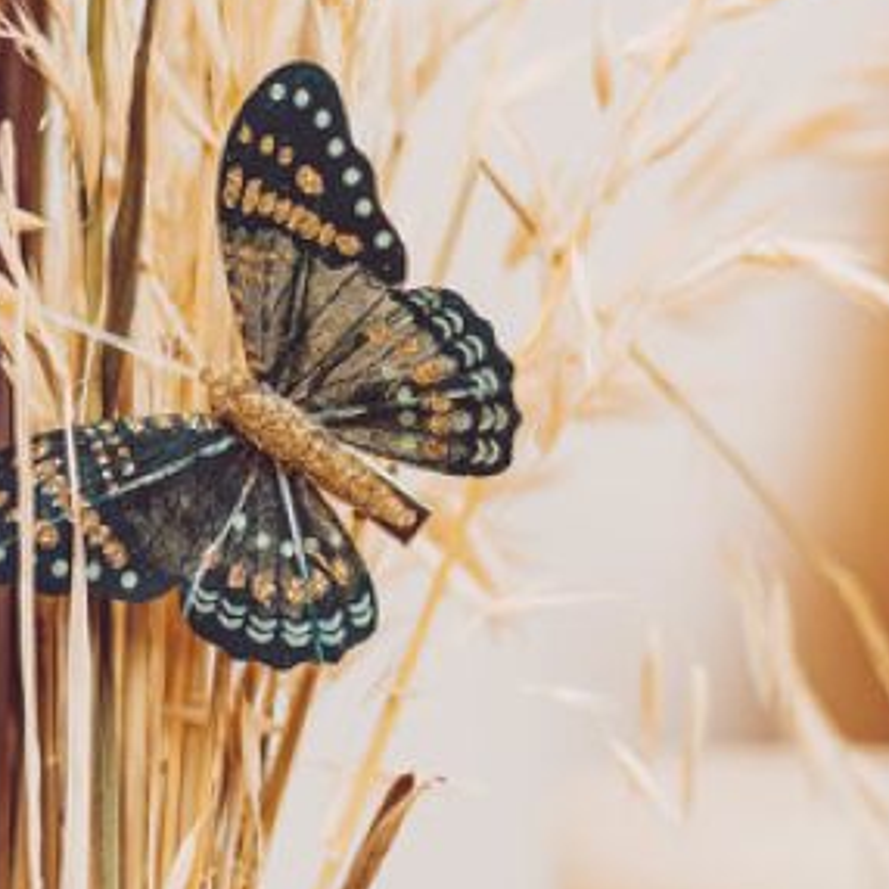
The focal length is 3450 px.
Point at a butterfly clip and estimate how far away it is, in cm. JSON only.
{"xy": [265, 418], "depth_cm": 37.5}
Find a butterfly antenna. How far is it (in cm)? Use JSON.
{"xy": [113, 340], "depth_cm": 37.4}
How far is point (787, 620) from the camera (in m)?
0.397
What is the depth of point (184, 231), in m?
0.388
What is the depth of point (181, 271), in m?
0.387
